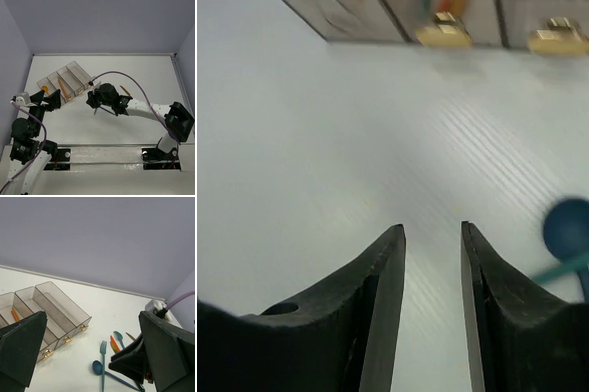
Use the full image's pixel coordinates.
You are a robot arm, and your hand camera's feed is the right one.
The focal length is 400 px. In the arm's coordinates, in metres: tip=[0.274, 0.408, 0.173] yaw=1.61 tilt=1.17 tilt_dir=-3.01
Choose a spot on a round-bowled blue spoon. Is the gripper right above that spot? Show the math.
Round-bowled blue spoon: pixel (574, 227)
Spot straight below the gripper: (483, 262)
Gap right in the image ~ 0.062 m
Gap up in the image ~ 0.019 m
Image right, in the arm's axes = (cos(yaw), sin(yaw)) = (cos(1.61), sin(1.61)) = (-0.039, 0.999)
Image up, in the arm's axes = (-sin(yaw), cos(yaw)) = (-0.999, -0.039)
Move = gap right * image right + gap up * image up = 0.062 * (-0.039, 0.999) + 0.019 * (-0.999, -0.039) = (-0.021, 0.061) m
New position = tip + move = (0.274, 0.408) + (-0.021, 0.061) = (0.253, 0.469) m
Distance to move = sqrt((-0.021)**2 + 0.061**2) = 0.065 m
Lined up (within 0.02 m)? 0.065 >= 0.02, so no
